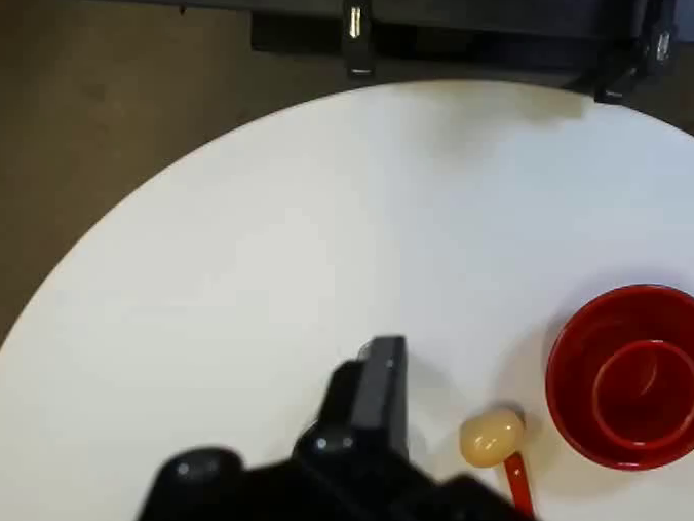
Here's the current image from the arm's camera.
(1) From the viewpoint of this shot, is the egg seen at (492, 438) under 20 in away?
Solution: No.
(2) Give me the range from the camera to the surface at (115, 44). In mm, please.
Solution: 1444 mm.
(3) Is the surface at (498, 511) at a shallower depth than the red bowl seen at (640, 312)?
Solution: Yes.
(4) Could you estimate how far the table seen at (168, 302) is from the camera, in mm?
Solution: 677 mm.
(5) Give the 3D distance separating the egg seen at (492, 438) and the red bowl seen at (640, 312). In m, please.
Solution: 0.165 m.
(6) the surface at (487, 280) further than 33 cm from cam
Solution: Yes.
